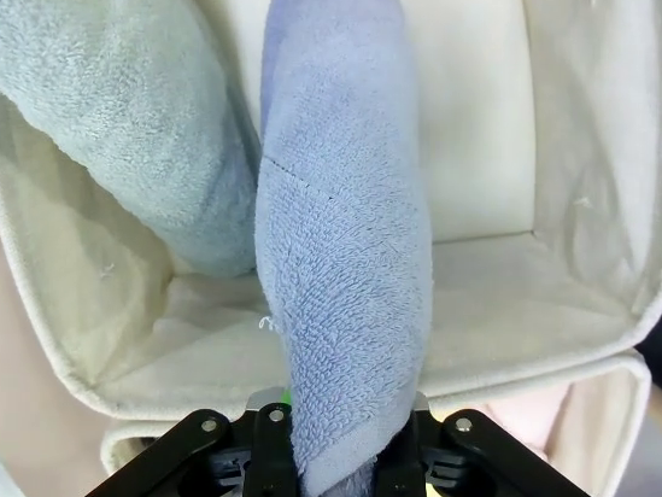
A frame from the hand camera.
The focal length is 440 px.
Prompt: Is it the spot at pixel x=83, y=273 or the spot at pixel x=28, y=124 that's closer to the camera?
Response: spot at pixel x=28, y=124

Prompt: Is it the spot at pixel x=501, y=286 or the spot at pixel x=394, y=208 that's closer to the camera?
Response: spot at pixel x=394, y=208

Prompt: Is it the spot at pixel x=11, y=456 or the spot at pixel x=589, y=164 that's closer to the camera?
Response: spot at pixel x=589, y=164

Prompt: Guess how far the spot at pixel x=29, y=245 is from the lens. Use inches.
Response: 6.0

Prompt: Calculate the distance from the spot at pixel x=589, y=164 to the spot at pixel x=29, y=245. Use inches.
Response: 10.6

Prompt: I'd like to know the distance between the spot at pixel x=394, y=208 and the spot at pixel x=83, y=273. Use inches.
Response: 6.0

